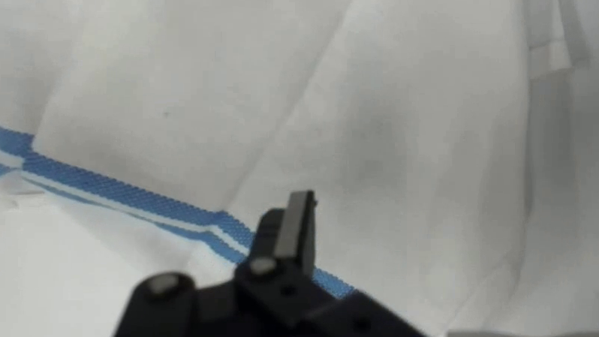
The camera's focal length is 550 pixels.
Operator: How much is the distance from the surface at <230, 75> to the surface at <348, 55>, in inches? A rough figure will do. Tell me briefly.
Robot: Estimated: 2 in.
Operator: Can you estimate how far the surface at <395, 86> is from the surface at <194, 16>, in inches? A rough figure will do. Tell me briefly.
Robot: Roughly 3 in in a straight line.
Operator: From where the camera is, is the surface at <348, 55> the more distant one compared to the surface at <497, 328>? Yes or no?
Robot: no
